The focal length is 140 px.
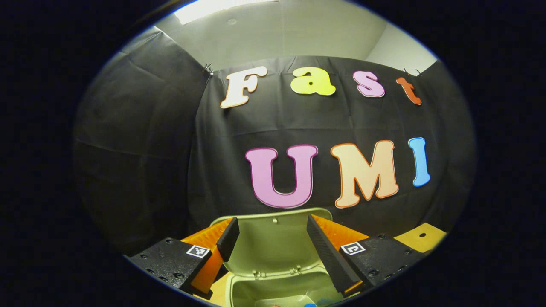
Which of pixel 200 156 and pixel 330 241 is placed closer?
pixel 330 241

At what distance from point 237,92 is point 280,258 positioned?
0.793m

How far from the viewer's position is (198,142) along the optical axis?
651mm

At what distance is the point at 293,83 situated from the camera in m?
0.606

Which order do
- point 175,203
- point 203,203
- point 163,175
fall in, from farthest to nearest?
point 203,203, point 175,203, point 163,175

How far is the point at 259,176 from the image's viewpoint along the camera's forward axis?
0.584 meters

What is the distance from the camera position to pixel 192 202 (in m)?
0.597

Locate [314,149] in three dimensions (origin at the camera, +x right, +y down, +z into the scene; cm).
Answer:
(17.0, -3.2, 53.5)

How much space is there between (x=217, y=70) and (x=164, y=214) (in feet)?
3.477

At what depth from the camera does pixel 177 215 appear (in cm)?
47.4

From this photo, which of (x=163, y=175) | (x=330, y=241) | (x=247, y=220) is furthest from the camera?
(x=163, y=175)

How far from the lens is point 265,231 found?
0.165 m

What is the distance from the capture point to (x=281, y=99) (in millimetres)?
602

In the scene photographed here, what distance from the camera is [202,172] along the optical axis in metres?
0.638

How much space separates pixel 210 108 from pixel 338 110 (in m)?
0.670

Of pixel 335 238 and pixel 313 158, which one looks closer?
pixel 335 238

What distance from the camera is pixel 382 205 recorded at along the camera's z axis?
43.8 cm

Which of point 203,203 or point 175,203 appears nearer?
point 175,203

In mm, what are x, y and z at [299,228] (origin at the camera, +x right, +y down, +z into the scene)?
(38, 117, 167)

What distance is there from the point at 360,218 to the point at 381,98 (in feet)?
2.306

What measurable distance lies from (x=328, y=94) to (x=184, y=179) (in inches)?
33.87

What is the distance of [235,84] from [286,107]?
365 millimetres

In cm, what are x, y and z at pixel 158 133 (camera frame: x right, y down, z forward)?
(-46.3, -10.4, 39.8)
